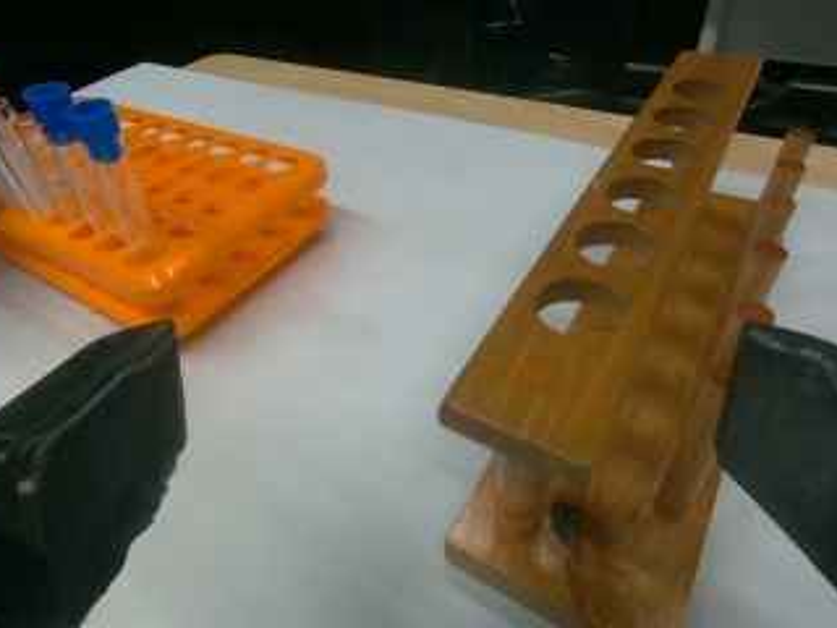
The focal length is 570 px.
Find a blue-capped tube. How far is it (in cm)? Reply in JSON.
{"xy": [92, 121], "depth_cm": 20.1}
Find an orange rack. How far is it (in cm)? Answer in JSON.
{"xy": [236, 205], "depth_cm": 27.5}
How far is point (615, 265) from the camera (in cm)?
15.6
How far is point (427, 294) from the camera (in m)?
0.28
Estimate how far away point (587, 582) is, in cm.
16.3
